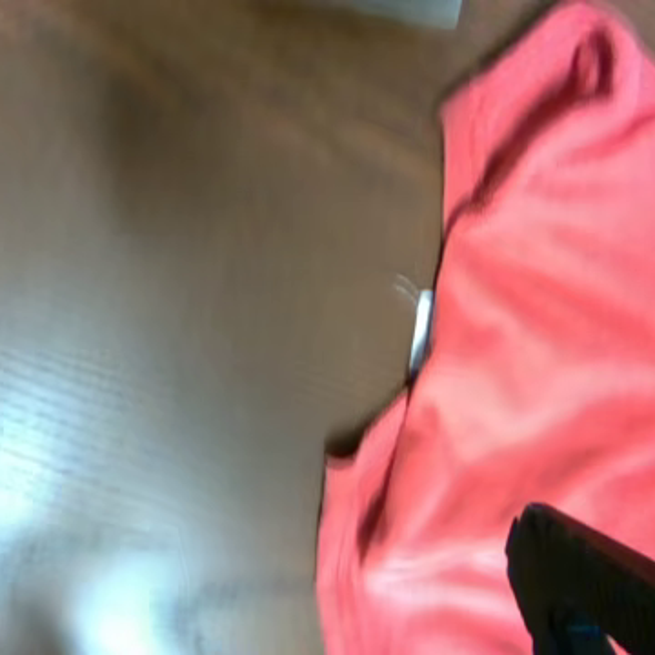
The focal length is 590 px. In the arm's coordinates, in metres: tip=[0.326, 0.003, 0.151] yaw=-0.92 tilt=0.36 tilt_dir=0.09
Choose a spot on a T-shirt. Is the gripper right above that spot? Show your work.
T-shirt: pixel (610, 401)
Going straight down, the gripper lands at: (164, 350)
Offset right in the image ≈ 0.220 m
Offset up in the image ≈ -0.031 m
Image right, in the arm's axes = (cos(yaw), sin(yaw)) = (cos(-0.92), sin(-0.92)) = (0.606, -0.796)
Image up, in the arm's axes = (-sin(yaw), cos(yaw)) = (0.796, 0.606)
Move = offset right · image right + offset up · image up = 0.220 · (0.606, -0.796) + (-0.031) · (0.796, 0.606) = (0.109, -0.194) m
Target = tip + move = (0.326, 0.003) + (0.109, -0.194) = (0.435, -0.191) m
Distance to move = √(0.109² + (-0.194)²) = 0.223 m
Lined up (within 0.02 m)? 0.223 ≥ 0.02, so no
